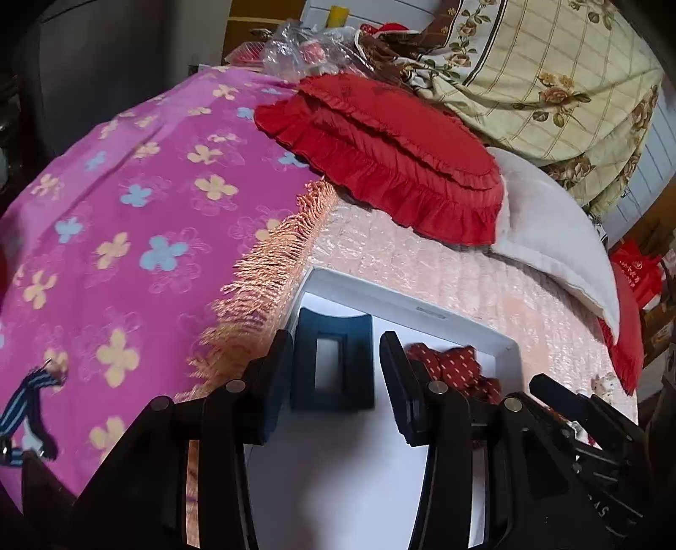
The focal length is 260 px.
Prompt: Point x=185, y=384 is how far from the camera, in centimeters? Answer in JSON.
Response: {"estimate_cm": 14.2}

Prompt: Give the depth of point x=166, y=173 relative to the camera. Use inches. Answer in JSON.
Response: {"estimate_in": 9.1}

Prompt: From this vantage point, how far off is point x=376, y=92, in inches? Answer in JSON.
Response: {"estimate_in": 11.1}

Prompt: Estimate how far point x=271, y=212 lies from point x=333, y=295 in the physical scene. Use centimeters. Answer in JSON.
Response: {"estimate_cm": 10.8}

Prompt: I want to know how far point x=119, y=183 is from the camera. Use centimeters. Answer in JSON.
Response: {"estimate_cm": 20.5}

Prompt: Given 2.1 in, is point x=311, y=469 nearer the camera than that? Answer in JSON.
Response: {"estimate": false}

